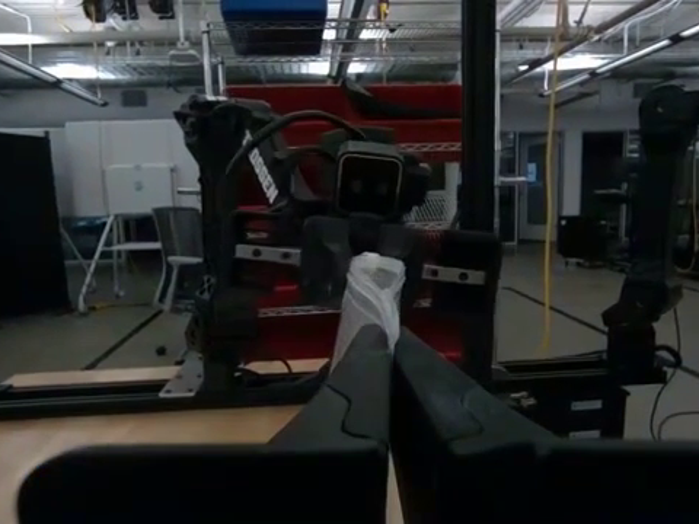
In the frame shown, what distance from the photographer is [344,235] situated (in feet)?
0.993

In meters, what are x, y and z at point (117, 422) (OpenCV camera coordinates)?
(-0.301, 0.209, 0.602)

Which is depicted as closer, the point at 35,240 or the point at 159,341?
the point at 159,341

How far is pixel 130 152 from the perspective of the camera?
4.480m

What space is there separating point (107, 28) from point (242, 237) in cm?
499.4

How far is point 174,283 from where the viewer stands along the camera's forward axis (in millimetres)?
2968

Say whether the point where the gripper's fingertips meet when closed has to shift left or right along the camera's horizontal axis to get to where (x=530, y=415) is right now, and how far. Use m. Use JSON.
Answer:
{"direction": "right", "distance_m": 0.246}

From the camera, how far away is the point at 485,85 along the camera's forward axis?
596mm

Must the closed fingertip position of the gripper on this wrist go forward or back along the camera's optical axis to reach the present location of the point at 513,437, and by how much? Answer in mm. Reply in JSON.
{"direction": "back", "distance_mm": 52}

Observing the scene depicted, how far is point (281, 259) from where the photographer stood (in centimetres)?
31.8

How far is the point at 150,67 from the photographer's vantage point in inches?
187.82

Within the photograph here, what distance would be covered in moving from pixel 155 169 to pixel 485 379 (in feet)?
14.755

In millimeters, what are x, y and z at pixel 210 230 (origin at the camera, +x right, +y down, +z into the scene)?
(-179, -40, 604)

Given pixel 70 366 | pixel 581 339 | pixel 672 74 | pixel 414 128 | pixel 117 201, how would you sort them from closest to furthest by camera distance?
pixel 414 128
pixel 70 366
pixel 581 339
pixel 117 201
pixel 672 74

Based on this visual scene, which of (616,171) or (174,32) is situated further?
(616,171)

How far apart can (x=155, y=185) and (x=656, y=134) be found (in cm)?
453.4

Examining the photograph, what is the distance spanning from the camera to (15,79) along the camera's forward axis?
4.608 meters

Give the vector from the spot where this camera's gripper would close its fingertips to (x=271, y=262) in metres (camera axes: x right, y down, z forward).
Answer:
(-0.062, -0.019, 0.212)

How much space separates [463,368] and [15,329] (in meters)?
4.278

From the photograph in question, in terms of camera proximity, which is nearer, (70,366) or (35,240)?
(70,366)

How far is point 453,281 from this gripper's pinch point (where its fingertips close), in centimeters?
22.4

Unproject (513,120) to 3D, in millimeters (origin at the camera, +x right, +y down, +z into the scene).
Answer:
(1782, -1545, 5149)

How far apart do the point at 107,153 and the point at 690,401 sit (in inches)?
191.84

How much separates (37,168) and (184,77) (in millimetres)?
1719

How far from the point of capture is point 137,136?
176.36 inches

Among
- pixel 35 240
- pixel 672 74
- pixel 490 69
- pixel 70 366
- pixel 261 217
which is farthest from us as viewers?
pixel 672 74

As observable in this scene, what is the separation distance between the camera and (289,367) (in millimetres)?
754
